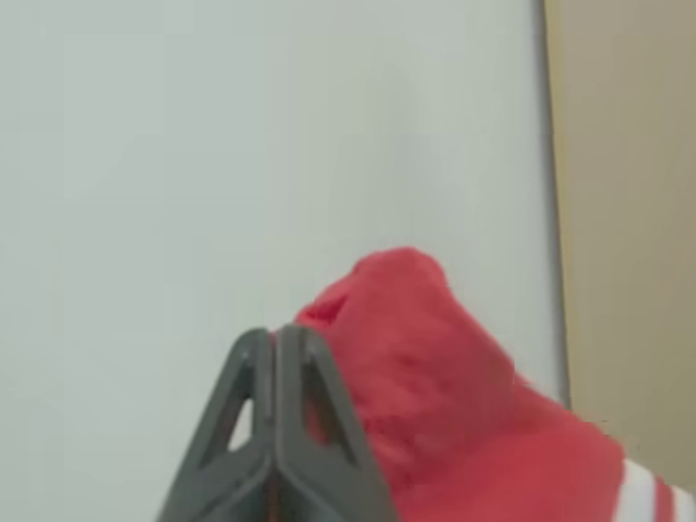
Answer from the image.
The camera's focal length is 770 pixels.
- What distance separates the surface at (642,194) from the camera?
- It's about 106.1 centimetres away.
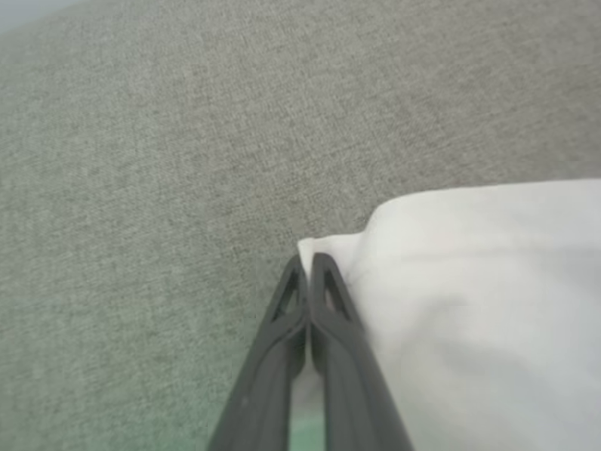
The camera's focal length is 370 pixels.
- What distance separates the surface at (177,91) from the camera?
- It's about 12.6 centimetres away.
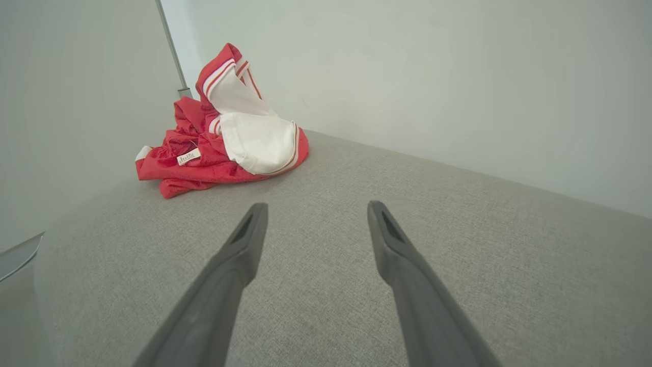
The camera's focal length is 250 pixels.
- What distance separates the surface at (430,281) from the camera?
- It's about 7.0 centimetres away.
